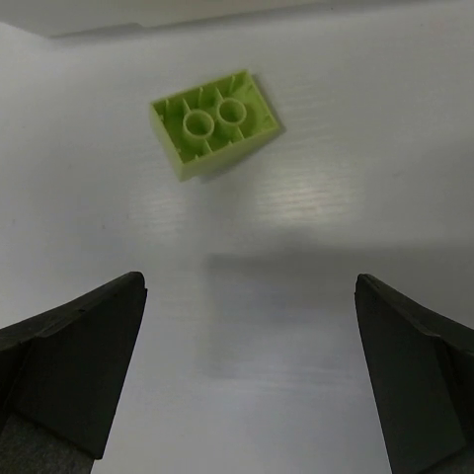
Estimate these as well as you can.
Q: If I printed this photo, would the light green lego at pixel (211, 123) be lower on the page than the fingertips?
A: no
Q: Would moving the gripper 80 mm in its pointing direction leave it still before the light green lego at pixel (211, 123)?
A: no
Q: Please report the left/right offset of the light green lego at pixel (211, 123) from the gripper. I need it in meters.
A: left by 0.017 m
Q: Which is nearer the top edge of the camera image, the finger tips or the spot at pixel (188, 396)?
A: the finger tips
